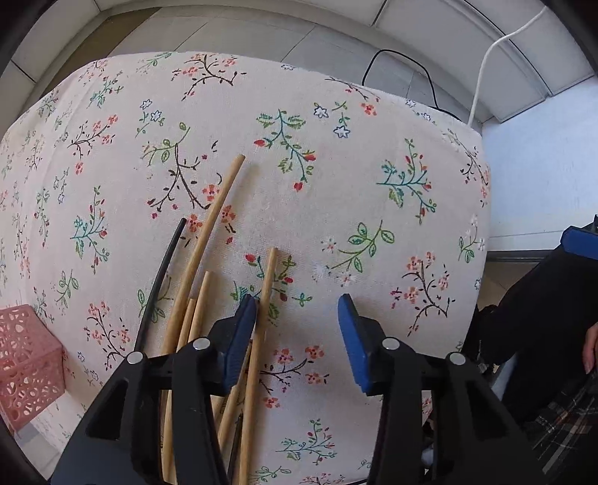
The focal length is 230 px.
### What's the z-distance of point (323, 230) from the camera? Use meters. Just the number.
0.128

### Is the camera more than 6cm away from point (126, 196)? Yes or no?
Yes

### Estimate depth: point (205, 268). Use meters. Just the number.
0.118

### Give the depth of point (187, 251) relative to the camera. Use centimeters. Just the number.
11.7

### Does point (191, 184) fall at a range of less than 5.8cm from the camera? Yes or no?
No

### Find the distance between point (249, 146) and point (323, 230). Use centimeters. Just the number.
6.6

